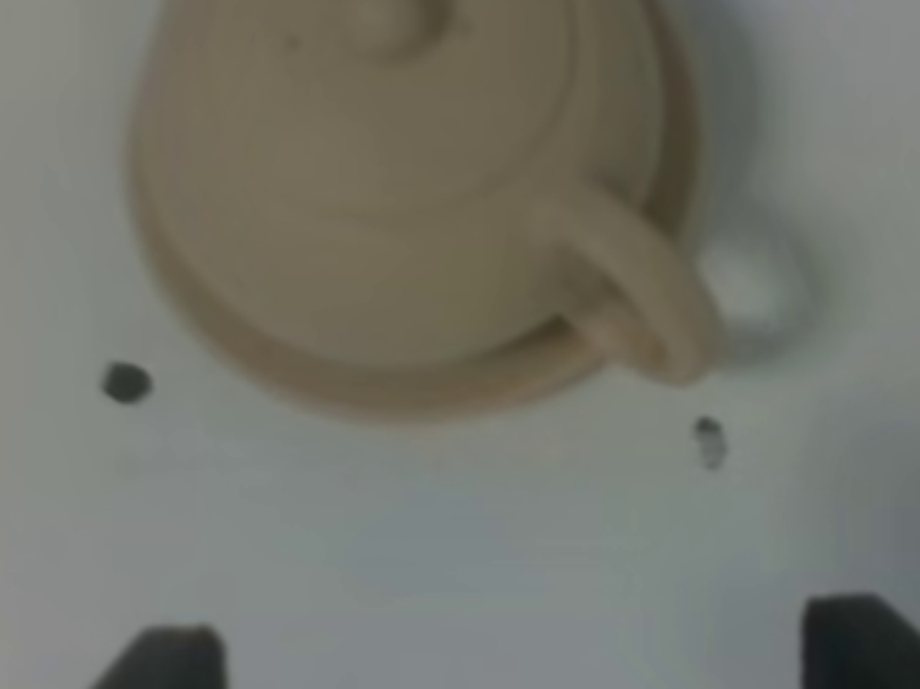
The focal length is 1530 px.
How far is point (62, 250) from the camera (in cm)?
29.6
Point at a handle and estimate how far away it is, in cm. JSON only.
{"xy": [656, 326], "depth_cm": 23.0}
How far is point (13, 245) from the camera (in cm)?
29.6
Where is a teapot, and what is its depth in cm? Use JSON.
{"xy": [415, 136], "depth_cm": 22.4}
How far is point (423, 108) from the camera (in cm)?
22.5
